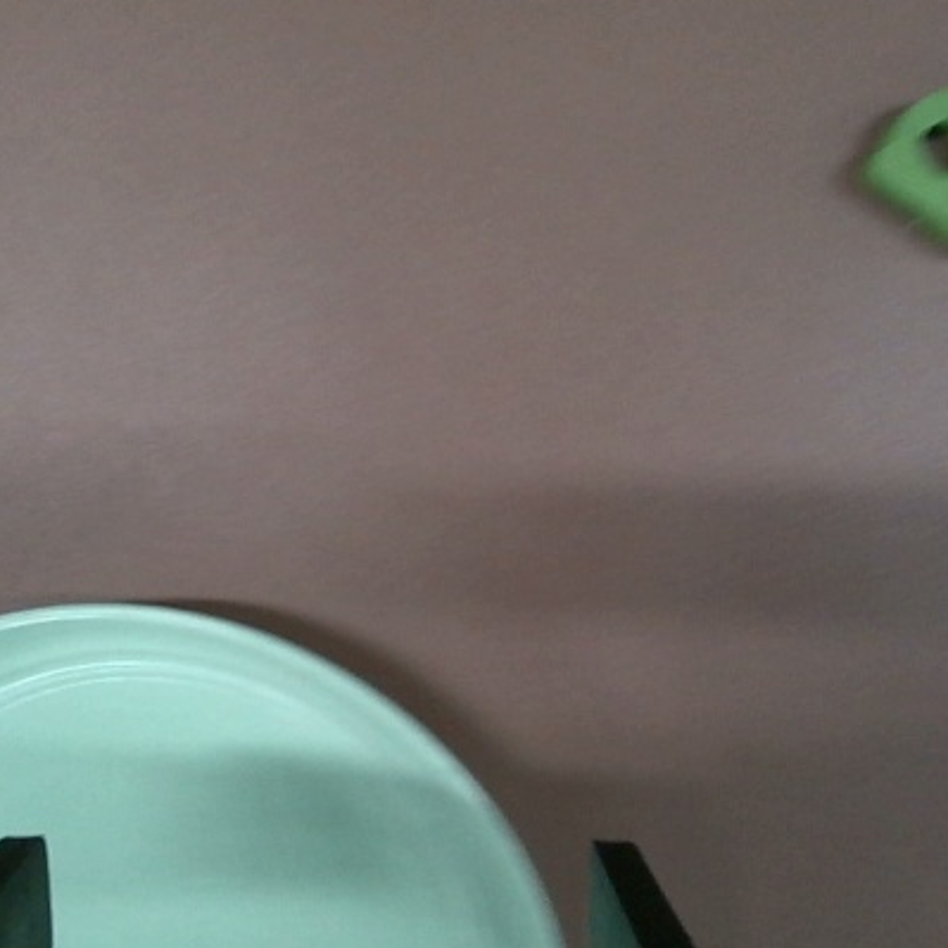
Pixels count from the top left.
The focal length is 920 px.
**How far across, left or right, is the green plate seen at (205,797) from the jaws? Measure in cm. Roughly is fine. Number only. Use signs: + is left.**
3

**What's the forward offset of the green plate seen at (205,797) from the fingertips along the tool axis? Measure in cm. Roughly is fine. Number only.**
6

